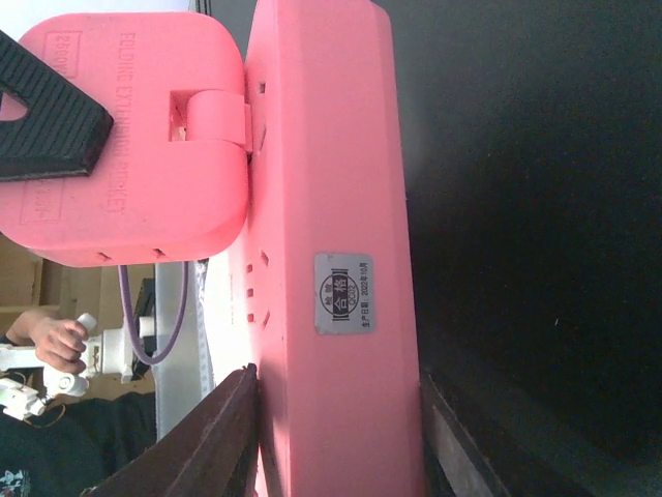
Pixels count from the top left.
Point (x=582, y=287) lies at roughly nine centimetres from the camera.
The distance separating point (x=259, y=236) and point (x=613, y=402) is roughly nine centimetres.
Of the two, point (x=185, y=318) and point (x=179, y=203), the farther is point (x=185, y=318).
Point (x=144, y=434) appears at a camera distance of one hundred ten centimetres.
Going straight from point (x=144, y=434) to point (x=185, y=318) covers seventy-nine centimetres.
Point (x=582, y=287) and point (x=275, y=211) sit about seven centimetres from each other.
